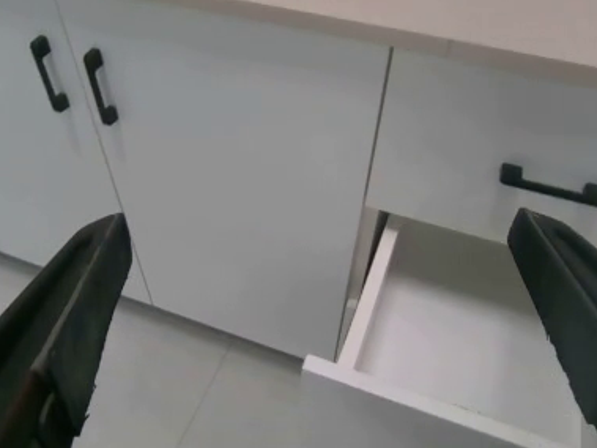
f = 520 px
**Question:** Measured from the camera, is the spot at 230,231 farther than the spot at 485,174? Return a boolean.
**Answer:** true

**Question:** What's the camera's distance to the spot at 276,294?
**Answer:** Close to 87.1 centimetres.

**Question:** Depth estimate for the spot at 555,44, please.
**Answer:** Maybe 47.8 centimetres.

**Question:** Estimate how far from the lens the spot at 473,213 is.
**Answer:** 61.7 centimetres, roughly.

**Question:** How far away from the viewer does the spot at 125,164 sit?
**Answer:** Looks like 76.9 centimetres.

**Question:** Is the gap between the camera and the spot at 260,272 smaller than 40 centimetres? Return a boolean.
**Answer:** false

